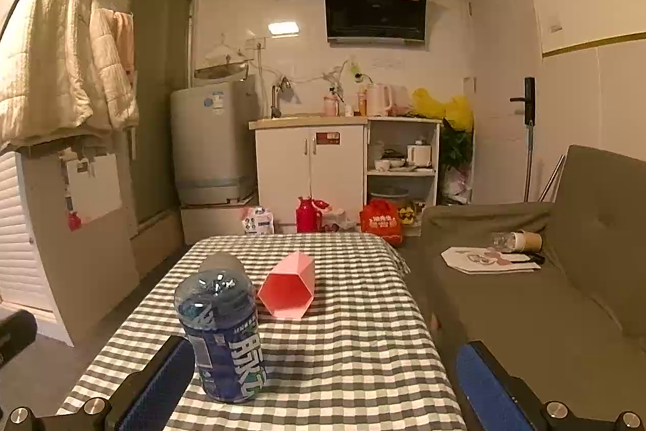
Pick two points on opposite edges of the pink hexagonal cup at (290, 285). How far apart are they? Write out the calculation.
True size ≈ 6.4 cm
Opposite edges: (269, 273), (313, 299)
Apparent size = √((313 - 269)² + (299 - 273)²) = 51 px
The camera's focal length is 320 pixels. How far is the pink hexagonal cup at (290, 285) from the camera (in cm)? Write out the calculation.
Distance from the camera = focal length × true size / apparent size = 320 × 6.4 / 51 = 40.2 cm
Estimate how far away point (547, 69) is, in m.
1.003
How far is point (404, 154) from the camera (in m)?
2.112
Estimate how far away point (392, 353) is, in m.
0.317
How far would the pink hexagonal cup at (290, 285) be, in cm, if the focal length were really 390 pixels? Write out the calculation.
Distance from the camera = focal length × true size / apparent size = 390 × 6.4 / 51 = 48.9 cm
